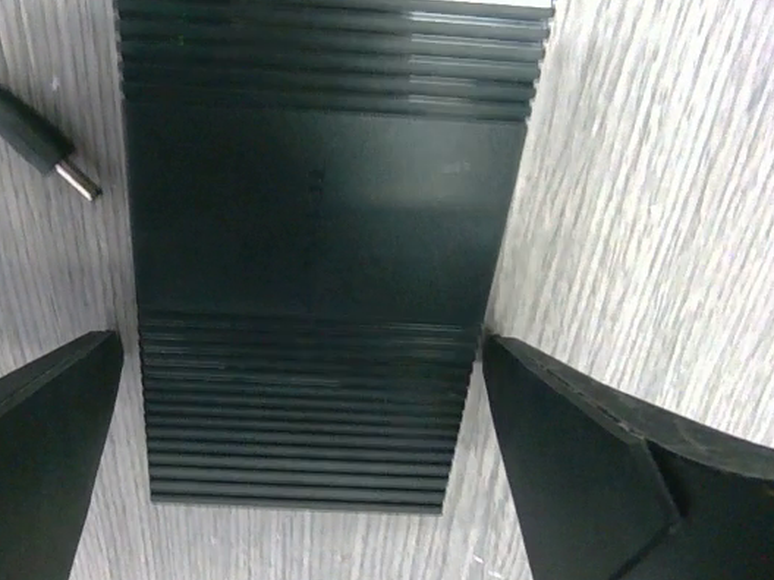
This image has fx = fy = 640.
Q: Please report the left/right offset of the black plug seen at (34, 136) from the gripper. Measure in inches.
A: left by 2.0
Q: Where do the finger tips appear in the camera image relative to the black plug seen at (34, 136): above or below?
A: below
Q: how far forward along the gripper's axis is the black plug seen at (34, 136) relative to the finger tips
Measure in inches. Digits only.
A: 0.6
